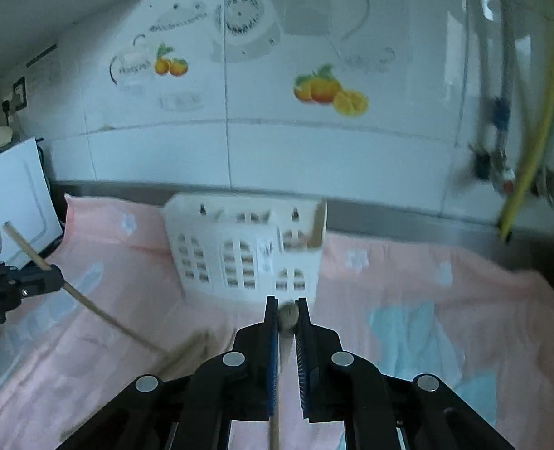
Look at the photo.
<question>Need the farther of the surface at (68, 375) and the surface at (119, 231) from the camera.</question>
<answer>the surface at (119, 231)</answer>
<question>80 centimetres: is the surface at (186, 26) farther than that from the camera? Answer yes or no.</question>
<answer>no</answer>
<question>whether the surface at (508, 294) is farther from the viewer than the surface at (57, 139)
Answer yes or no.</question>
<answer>no</answer>
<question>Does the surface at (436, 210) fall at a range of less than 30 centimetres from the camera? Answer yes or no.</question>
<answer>no</answer>
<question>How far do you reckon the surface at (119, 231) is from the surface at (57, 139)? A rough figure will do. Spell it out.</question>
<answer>thirty centimetres</answer>
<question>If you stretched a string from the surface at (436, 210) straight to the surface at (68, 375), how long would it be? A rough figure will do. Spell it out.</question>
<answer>fifty-seven centimetres</answer>
